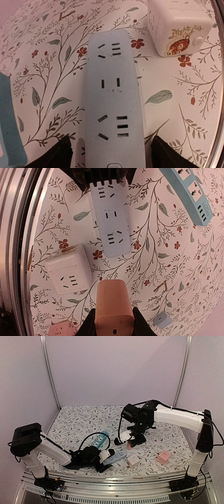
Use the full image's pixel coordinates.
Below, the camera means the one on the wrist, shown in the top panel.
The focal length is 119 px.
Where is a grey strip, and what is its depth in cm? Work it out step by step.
Position in the image: (113, 101)
Edges: (86, 100), (139, 98)
Size in the image = √((139 - 86)² + (100 - 98)²) = 53 px
Physical size ≈ 4.2 cm
Distance from the camera = focal length × physical size / size in the image = 119 × 4.2 / 53 = 9.4 cm
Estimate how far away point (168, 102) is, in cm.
10.8
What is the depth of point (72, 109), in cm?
12.2
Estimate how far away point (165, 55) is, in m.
0.12
